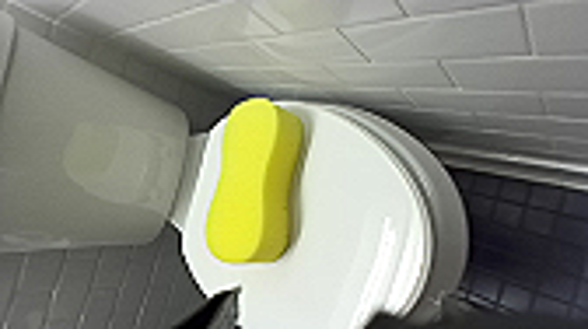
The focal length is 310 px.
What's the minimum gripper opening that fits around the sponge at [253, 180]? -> Approximately 10.4 centimeters.
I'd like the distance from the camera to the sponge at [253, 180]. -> Its depth is about 42.4 centimeters.
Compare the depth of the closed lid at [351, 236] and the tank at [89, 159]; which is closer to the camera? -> The closed lid, by the look of it.
